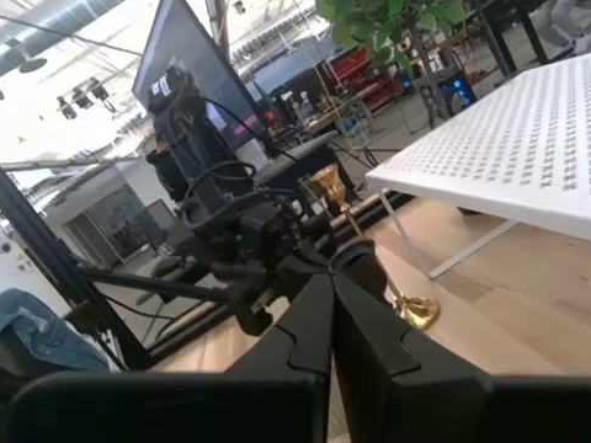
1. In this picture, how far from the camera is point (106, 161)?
Approx. 419.9 cm.
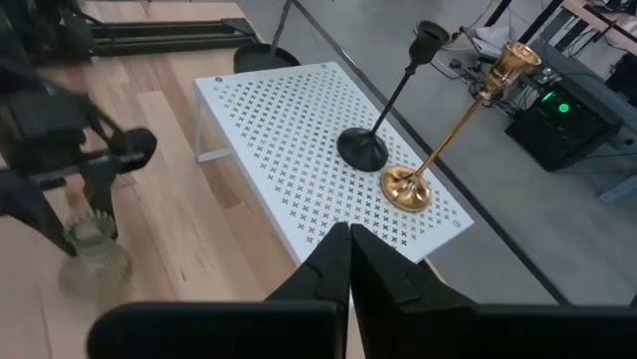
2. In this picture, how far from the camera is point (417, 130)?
Approx. 225.6 cm.
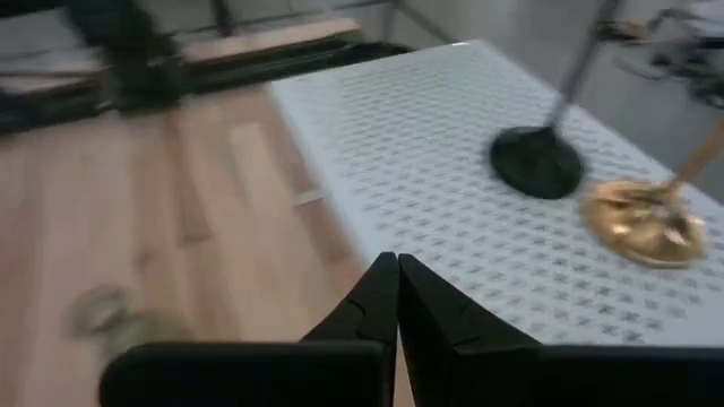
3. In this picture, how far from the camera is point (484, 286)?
Approx. 19.8 cm.
